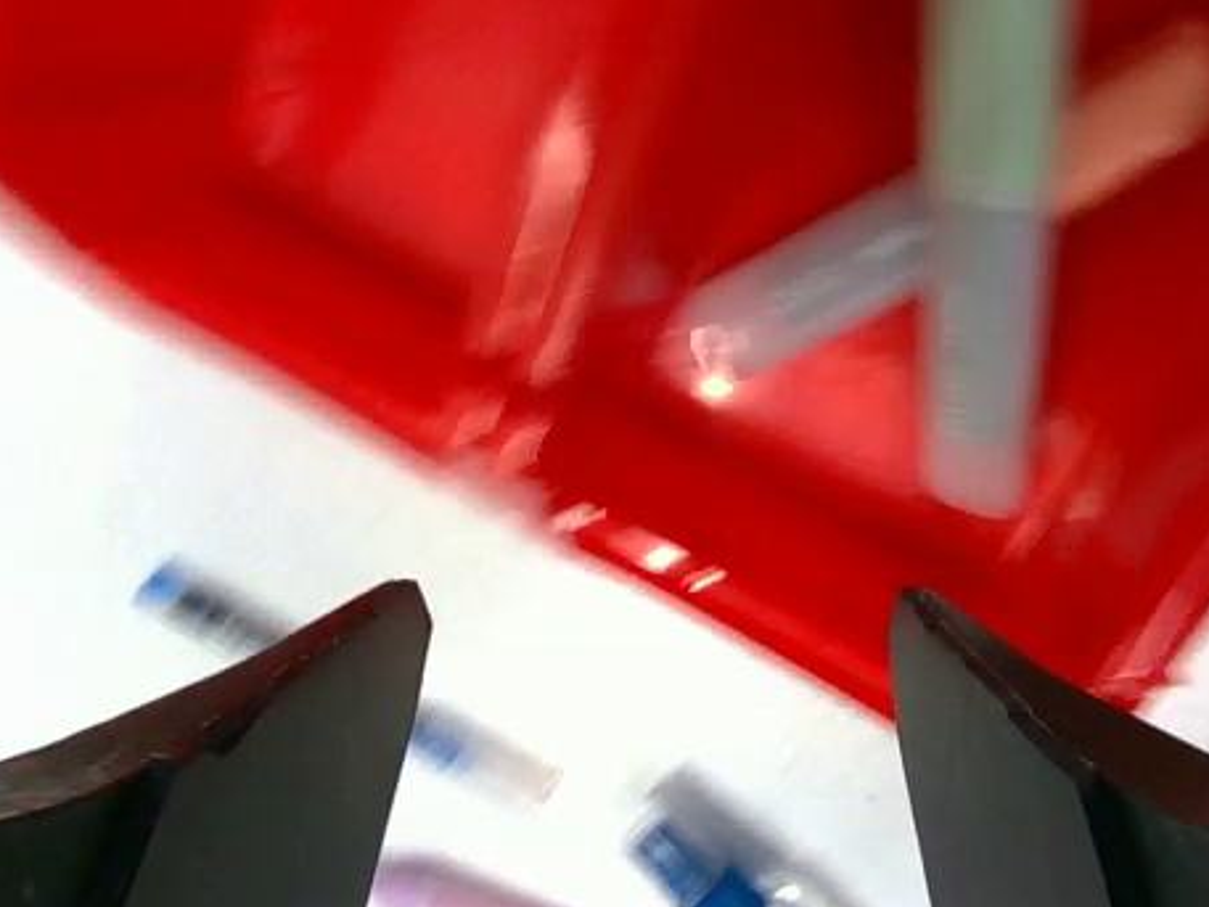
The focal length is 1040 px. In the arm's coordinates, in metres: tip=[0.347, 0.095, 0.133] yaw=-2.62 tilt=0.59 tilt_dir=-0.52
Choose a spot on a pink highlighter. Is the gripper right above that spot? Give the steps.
Pink highlighter: pixel (437, 903)
Where the gripper would land: (818, 401)
Gap right in the image ~ -0.119 m
Gap up in the image ~ -0.183 m
Image right, in the arm's axes = (cos(yaw), sin(yaw)) = (cos(-2.62), sin(-2.62)) = (-0.867, -0.498)
Image up, in the arm's axes = (-sin(yaw), cos(yaw)) = (0.498, -0.867)
Move = gap right * image right + gap up * image up = -0.119 * (-0.867, -0.498) + (-0.183) * (0.498, -0.867) = (0.012, 0.218) m
Target = tip + move = (0.347, 0.095) + (0.012, 0.218) = (0.359, 0.313) m
Length of the move = sqrt(0.012**2 + 0.218**2) = 0.218 m
Lined up (within 0.02 m)? 0.218 >= 0.02, so no
